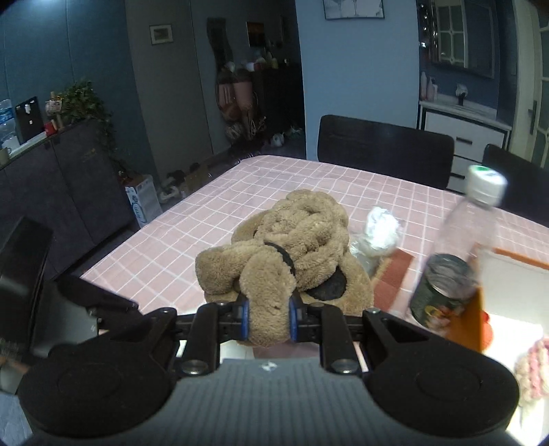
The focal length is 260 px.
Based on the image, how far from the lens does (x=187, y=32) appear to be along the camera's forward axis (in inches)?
74.57

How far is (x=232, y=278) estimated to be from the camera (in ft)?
0.48

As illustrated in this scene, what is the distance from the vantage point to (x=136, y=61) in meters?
1.62

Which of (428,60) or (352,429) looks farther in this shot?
(428,60)

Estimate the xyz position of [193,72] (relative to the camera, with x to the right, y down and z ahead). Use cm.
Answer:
(-80.9, -163.0, 216.0)

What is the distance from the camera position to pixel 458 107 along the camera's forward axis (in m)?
1.41

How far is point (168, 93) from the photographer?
6.627ft

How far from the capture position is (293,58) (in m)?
3.11

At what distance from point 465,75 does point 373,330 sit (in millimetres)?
2435

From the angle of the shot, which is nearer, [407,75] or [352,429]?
[352,429]

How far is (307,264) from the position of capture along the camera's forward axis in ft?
0.49

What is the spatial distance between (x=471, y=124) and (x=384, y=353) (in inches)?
77.83

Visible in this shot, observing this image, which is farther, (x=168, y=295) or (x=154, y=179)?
(x=154, y=179)

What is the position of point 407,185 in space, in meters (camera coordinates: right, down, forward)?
(0.331, -0.116, 0.564)

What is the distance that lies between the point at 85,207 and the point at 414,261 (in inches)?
74.72

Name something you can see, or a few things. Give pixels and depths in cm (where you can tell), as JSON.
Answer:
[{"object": "brown sponge", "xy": [391, 278], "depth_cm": 26.5}, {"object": "brown plush dog", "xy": [288, 250], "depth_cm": 15.0}, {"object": "clear water bottle", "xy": [456, 253]}]

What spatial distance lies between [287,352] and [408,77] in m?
1.81

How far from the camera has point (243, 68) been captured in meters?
2.56
